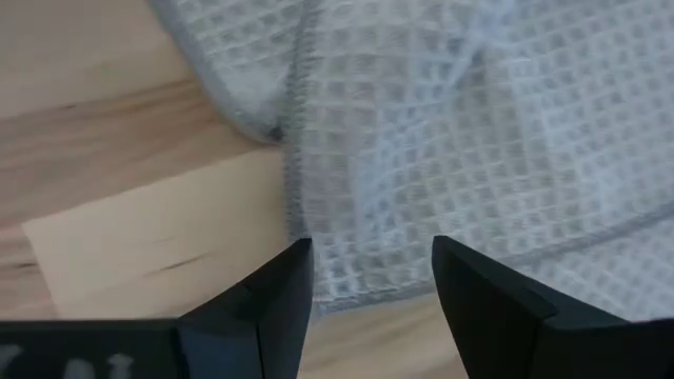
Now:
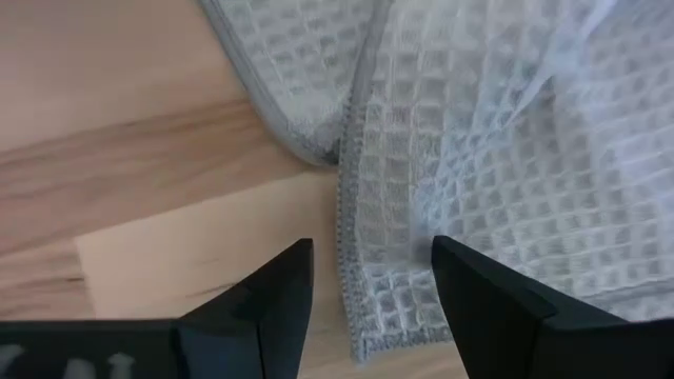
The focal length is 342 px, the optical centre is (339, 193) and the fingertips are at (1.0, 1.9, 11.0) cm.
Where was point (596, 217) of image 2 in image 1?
[527, 183]
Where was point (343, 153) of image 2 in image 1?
[287, 128]
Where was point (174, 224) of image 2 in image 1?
[127, 206]
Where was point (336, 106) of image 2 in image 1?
[278, 83]
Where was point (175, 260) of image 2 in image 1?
[131, 241]
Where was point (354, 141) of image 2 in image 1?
[296, 117]
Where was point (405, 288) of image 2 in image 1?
[355, 255]
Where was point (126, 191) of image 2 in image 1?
[76, 174]
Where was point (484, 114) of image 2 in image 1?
[417, 87]
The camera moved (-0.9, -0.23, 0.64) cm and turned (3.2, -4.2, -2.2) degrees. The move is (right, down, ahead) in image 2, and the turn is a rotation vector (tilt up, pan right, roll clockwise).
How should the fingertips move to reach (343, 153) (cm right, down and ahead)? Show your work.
In image 1: (287, 128)
Lens distortion: small
Corrected for the turn = (287, 128) rotated by (-3.2, 4.2, 2.2) degrees = (315, 147)
Disparity in x = 315 − 343 = -28 px
Pixels from centre = 315 − 339 = -24 px
Depth = (focal length × move right − pixels from centre × move ahead) ÷ disparity = (342 × (-0.9) − (-24) × 0.64) ÷ (-28) = (-307.8 − (-15.36)) ÷ (-28) = -292.44 ÷ (-28) = 10.4 cm
Right of the camera = (x − centre x) × depth ÷ focal length = (343 − 339) × 10.4 ÷ 342 = 0.1 cm
Down from the camera = (y − centre y) × depth ÷ focal length = (153 − 193) × 10.4 ÷ 342 = -1.2 cm
From the fingertips = (right, down, depth) − fingertips = (0.1, -1.2, 10.4) − (1.0, 1.9, 11.0) = (-0.9, -3.1, -0.6) cm
If I closed now, would that point be between the fingertips? no
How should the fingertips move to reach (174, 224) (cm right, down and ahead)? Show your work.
In image 1: (127, 206)
Lens distortion: small, but there's too little parallax to triangulate reliably
Estimated depth ≈ 11.6 cm
Right of the camera = (x − centre x) × depth ÷ focal length = (174 − 339) × 11.6 ÷ 342 = -5.6 cm
Down from the camera = (y − centre y) × depth ÷ focal length = (224 − 193) × 11.6 ÷ 342 = 1.1 cm
From the fingertips = (right, down, depth) − fingertips = (-5.6, 1.1, 11.6) − (1.0, 1.9, 11.0) = (-6.6, -0.8, 0.6) cm
If I closed now, would that point be between the fingertips? no
